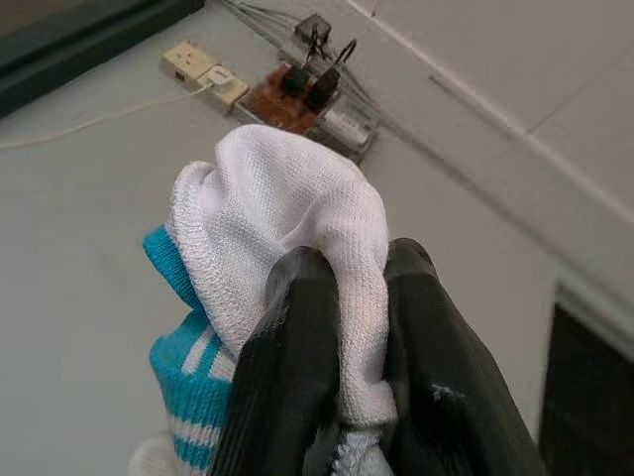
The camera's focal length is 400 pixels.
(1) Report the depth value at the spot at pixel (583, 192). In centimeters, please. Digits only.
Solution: 93.3
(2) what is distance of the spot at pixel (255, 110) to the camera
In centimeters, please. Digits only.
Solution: 79.8
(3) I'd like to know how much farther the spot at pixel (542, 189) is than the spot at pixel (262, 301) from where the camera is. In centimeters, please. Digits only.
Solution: 83.5
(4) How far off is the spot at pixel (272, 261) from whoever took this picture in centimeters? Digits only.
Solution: 9.6
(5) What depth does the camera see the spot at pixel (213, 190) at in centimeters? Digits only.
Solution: 10.3
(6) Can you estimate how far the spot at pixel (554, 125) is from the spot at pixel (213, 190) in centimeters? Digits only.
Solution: 99.6
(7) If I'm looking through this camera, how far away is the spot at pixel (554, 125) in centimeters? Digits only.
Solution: 89.7
